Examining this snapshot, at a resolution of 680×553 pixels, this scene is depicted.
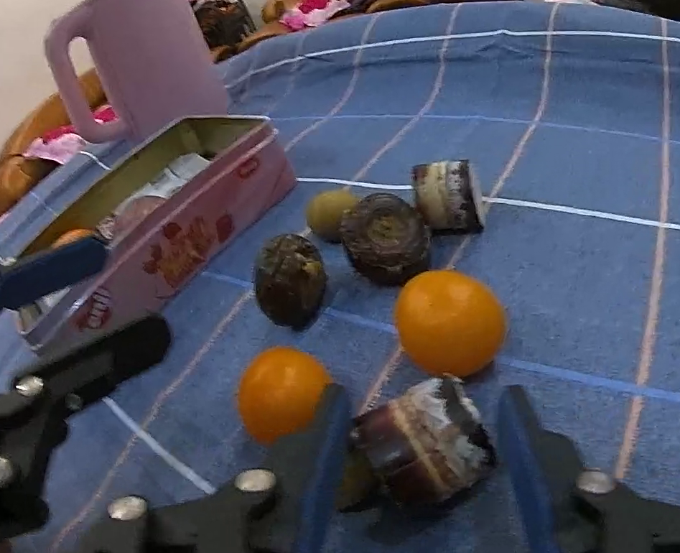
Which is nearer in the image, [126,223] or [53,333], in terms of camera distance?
[53,333]

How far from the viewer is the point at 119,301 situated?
0.733 feet

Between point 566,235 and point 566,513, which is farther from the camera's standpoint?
point 566,235

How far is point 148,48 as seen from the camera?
1.327 ft

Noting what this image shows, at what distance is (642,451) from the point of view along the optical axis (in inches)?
4.05

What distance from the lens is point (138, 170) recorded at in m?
0.350

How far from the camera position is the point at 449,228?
201 mm

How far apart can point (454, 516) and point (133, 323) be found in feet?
0.362

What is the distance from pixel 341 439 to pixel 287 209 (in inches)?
7.55

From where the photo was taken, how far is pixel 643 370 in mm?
121

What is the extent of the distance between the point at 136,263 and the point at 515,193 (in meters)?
0.208

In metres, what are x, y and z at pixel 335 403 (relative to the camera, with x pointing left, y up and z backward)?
(0.002, -0.033, -0.110)

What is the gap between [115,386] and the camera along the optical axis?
0.115 m

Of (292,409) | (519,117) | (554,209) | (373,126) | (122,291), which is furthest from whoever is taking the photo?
(373,126)

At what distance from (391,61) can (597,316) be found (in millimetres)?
305

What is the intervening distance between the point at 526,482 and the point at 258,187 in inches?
9.21

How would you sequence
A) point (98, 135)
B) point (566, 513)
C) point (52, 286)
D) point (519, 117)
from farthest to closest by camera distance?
point (98, 135), point (519, 117), point (52, 286), point (566, 513)

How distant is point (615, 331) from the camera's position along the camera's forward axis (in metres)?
0.137

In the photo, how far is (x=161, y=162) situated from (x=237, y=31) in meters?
3.963

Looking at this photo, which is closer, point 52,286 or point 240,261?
point 52,286

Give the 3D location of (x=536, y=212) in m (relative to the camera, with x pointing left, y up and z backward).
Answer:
(-0.095, 0.032, -0.199)

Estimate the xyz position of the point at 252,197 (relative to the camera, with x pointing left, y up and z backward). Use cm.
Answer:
(5.5, 4.8, -26.9)

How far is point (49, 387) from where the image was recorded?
99mm
